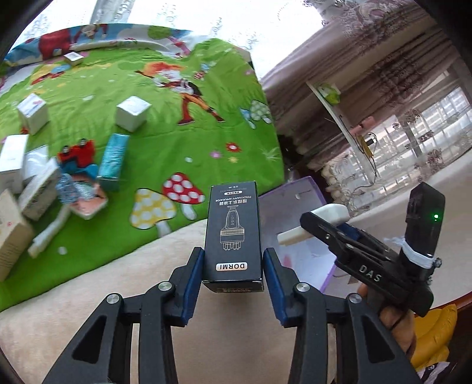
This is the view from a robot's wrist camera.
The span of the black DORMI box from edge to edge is 0.037 metres.
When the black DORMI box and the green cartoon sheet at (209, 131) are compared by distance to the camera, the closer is the black DORMI box.
